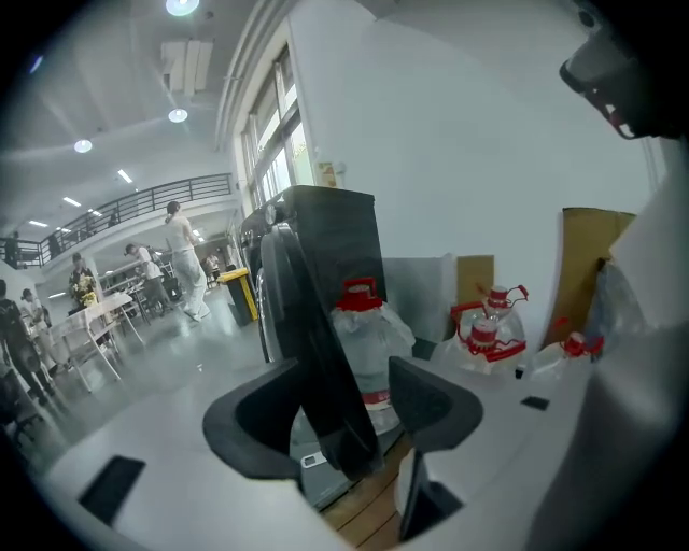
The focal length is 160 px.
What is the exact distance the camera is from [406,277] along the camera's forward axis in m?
0.874

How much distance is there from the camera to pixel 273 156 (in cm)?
250.9

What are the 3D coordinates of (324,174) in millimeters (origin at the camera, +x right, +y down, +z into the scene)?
(-85, -511, 714)

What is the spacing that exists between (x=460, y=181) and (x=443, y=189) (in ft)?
0.348

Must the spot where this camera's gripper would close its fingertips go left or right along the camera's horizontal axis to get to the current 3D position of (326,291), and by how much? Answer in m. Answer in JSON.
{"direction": "left", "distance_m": 0.059}

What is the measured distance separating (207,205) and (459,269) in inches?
248.29

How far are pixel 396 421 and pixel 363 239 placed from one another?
0.698 metres

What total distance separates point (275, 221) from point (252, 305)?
148.2 cm

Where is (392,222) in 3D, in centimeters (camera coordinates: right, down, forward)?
(35.0, -39.3, 106.5)

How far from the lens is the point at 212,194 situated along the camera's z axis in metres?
4.113

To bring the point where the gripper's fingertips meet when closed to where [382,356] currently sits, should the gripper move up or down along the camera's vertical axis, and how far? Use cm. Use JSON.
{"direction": "down", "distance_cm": 14.2}

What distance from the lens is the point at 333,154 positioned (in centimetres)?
121.1

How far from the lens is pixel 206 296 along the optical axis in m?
3.433

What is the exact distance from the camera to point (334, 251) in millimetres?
559

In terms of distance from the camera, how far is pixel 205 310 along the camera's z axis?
7.051ft

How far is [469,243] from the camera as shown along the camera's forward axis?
74.2 cm

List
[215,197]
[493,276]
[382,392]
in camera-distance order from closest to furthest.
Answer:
[382,392] < [493,276] < [215,197]

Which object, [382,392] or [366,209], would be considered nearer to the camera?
[382,392]

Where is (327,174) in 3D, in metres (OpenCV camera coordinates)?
(-0.070, -0.515, 0.720)

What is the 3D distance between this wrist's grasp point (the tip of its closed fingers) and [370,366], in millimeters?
321

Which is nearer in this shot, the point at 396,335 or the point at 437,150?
the point at 396,335

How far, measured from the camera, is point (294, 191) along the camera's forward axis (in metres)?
0.428

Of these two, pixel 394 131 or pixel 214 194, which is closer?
pixel 394 131

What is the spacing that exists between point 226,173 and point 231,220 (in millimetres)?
1681

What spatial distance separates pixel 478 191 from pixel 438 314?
0.684 m

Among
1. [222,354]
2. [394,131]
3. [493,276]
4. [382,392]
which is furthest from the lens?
[222,354]

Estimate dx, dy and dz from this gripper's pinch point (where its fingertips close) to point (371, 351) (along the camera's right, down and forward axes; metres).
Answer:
(0.066, 0.126, 0.265)
